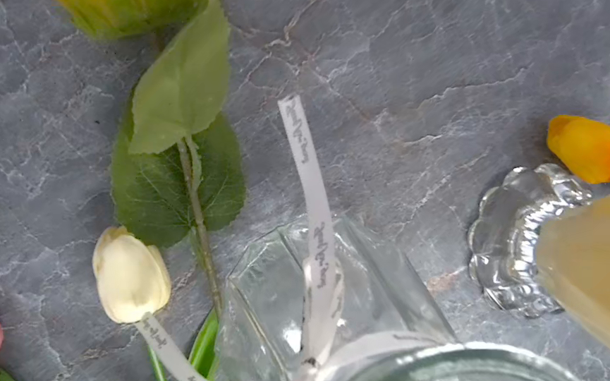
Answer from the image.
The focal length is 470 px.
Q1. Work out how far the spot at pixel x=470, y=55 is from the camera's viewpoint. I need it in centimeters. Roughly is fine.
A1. 29

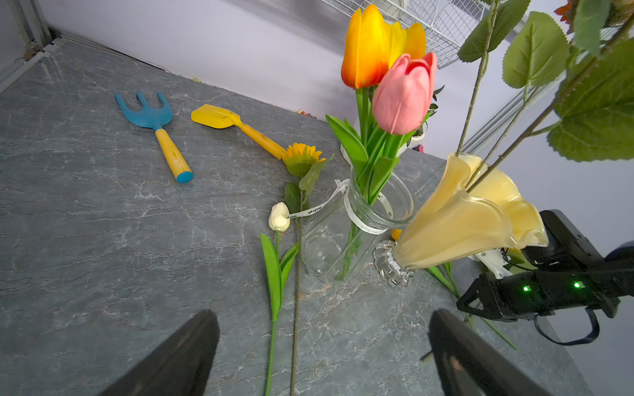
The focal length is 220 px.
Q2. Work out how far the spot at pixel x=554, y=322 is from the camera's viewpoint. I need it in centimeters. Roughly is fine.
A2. 56

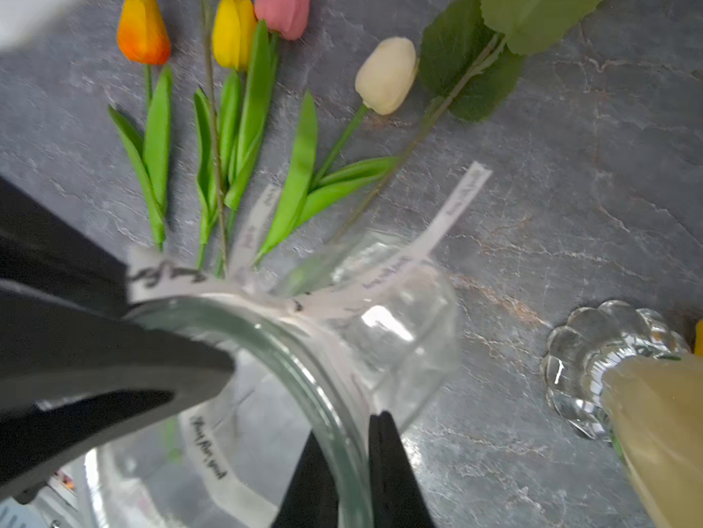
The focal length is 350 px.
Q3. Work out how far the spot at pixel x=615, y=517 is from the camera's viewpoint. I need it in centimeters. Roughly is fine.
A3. 26

